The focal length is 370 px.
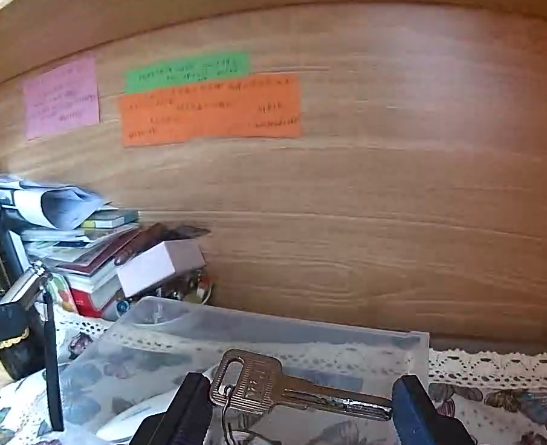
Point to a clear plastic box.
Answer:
[309, 338]

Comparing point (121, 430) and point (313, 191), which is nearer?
point (121, 430)

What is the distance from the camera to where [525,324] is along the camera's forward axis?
0.337m

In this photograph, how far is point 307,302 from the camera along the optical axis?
40.9 cm

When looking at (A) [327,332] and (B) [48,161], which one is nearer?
(A) [327,332]

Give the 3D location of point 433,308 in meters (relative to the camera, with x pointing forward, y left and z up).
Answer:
(0.368, -0.172, -0.088)

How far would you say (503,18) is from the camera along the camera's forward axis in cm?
25.3

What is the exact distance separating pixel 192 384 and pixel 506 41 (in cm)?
35.4

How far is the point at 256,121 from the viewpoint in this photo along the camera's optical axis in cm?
36.0

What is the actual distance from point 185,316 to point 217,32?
0.278 meters

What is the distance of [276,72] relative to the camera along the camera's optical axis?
33.6cm

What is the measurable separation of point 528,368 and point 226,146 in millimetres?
368

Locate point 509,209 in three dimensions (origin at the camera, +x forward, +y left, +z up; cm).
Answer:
(31.1, -22.6, 2.2)

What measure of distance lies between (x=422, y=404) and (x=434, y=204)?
0.283m

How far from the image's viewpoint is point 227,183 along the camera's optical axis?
392 millimetres

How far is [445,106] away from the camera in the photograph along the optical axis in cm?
30.3

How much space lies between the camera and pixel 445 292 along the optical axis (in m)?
0.359

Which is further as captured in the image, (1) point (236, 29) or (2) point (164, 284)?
(2) point (164, 284)

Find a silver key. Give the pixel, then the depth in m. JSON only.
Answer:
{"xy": [292, 390], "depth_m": 0.114}
